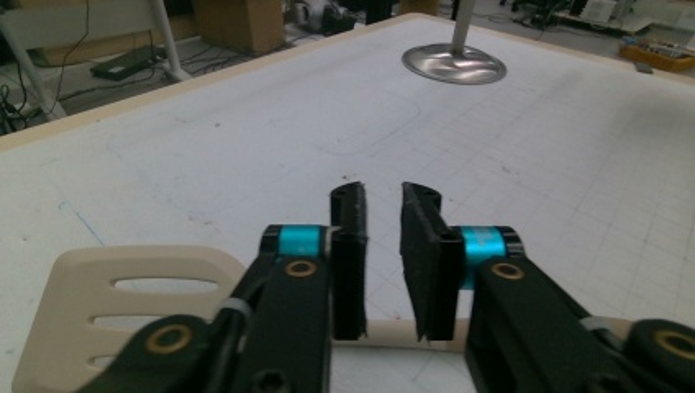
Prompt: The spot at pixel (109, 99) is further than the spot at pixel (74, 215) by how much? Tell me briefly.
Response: by 145.4 centimeters

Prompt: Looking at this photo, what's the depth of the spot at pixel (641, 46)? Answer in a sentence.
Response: Its depth is about 240.4 centimeters.

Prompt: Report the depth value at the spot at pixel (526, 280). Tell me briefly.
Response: Estimated at 6.5 centimeters.

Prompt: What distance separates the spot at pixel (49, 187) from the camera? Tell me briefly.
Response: 28.2 centimeters or so.

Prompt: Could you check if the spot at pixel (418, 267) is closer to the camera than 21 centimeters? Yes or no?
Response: yes

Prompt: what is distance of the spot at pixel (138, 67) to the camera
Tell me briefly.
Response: Depth: 194.4 centimeters.

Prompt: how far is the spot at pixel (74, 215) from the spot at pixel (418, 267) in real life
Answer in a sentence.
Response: I'd say 27.7 centimeters.

